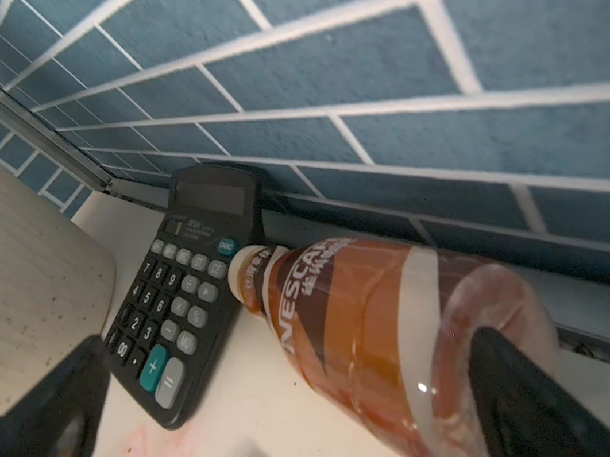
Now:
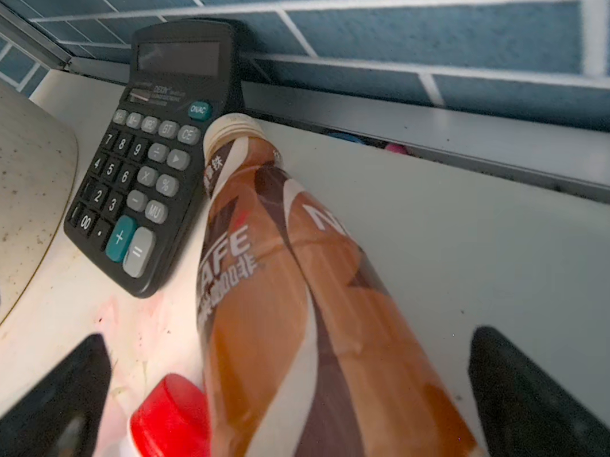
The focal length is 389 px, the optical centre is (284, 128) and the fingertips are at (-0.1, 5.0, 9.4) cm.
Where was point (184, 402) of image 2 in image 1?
out of view
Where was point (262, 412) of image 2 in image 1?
out of view
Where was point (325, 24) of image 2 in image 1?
[328, 178]
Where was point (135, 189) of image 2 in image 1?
[168, 319]
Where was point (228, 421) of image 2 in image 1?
out of view
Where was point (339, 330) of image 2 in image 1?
out of view
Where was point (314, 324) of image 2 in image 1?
out of view
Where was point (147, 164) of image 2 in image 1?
[180, 295]
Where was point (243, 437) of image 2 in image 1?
out of view
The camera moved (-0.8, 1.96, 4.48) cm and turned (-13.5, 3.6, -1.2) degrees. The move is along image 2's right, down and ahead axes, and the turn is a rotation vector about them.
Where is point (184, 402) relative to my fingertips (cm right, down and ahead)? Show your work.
Same point in image 1: out of view, so can't triangulate
Estimated depth ≈ 13.8 cm
Right of the camera ≈ -3.6 cm
Down from the camera ≈ 9.1 cm
Offset = (right, down, depth) − fingertips = (-3.6, 9.1, 13.8) − (-0.1, 5.0, 9.4) = (-3.5, 4.1, 4.4) cm
Would closing now pinch that exact spot? no
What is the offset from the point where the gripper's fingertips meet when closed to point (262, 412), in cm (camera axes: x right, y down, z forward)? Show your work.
Same point in image 1: out of view, so can't triangulate
Estimated depth ≈ 8.1 cm
Right of the camera ≈ -0.5 cm
Down from the camera ≈ 5.5 cm
Offset = (right, down, depth) − fingertips = (-0.5, 5.5, 8.1) − (-0.1, 5.0, 9.4) = (-0.4, 0.5, -1.3) cm
Would closing now pinch that exact spot? yes
